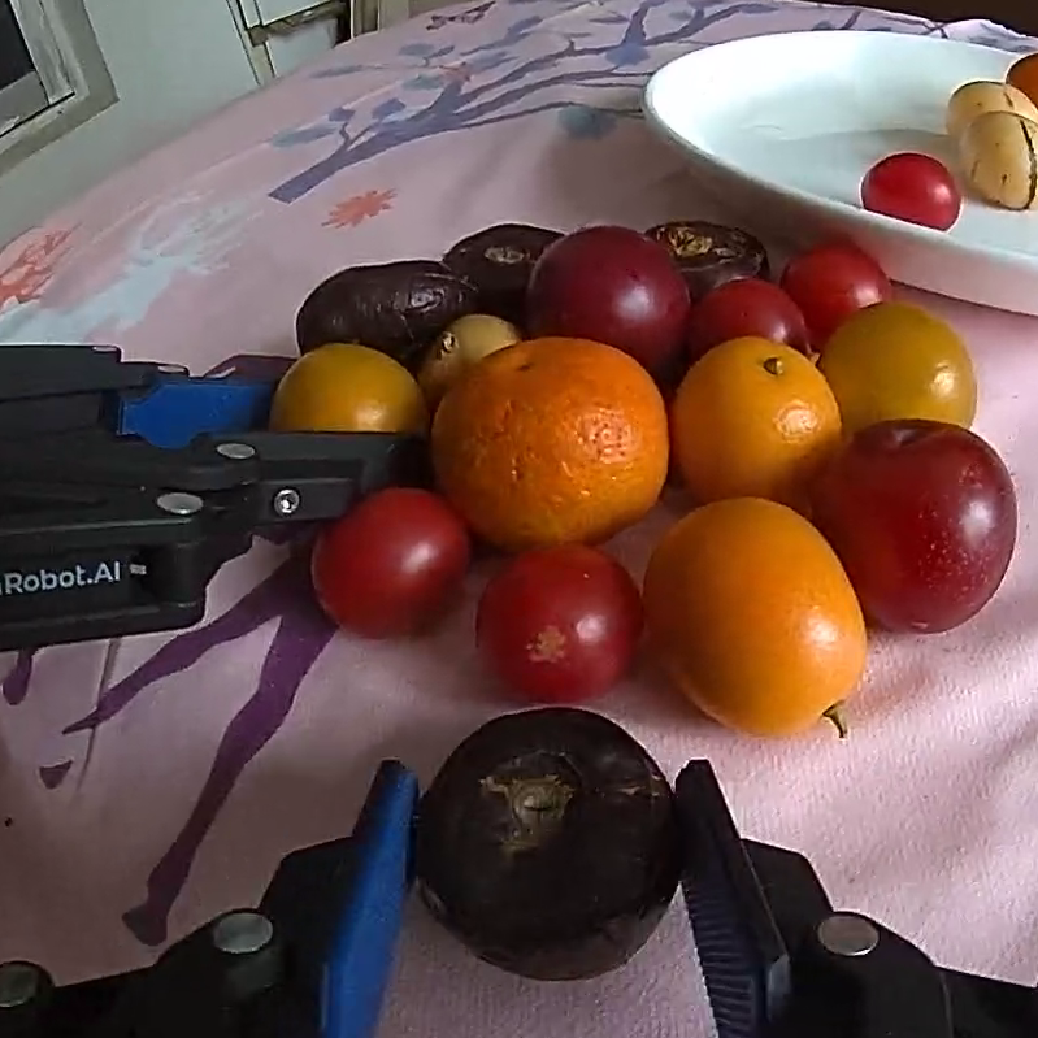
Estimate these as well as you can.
Input: How wide is the dark chestnut where the fingers would close on it?
1) 0.06 m
2) 0.02 m
3) 0.04 m
Output: 3) 0.04 m
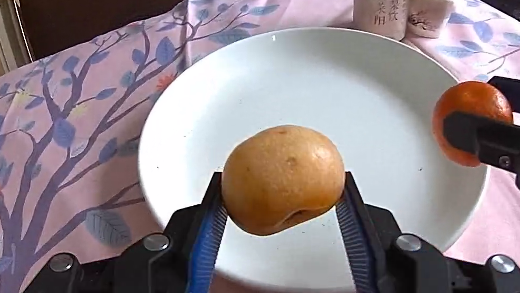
Input: How wide is the yellow fruit where the fingers would close on it?
1) 0.04 m
2) 0.02 m
3) 0.08 m
Output: 1) 0.04 m
